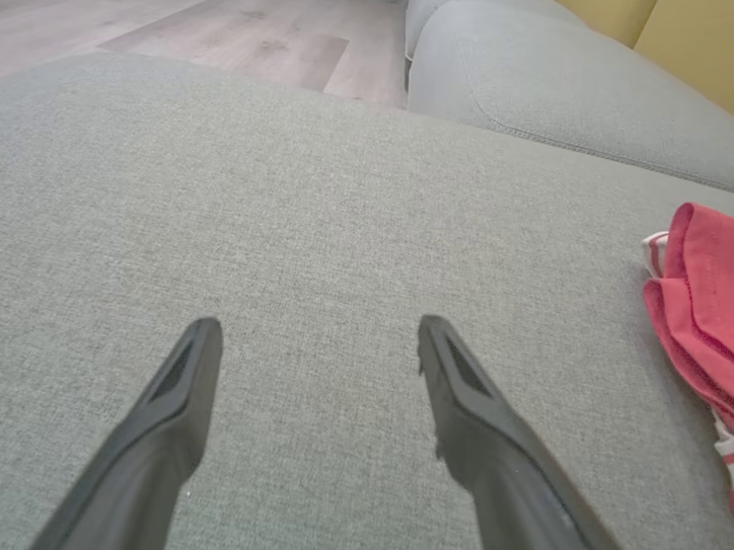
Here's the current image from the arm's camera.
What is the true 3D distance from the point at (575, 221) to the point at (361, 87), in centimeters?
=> That's roughly 155.4cm.
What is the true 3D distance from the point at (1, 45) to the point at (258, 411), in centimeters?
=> That's roughly 171.6cm.
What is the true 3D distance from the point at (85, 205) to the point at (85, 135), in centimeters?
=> That's roughly 8.3cm.
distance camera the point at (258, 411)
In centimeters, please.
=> Somewhere near 17.4cm.
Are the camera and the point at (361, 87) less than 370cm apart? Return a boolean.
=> True
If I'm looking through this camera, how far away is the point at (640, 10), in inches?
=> Somewhere near 61.2in.
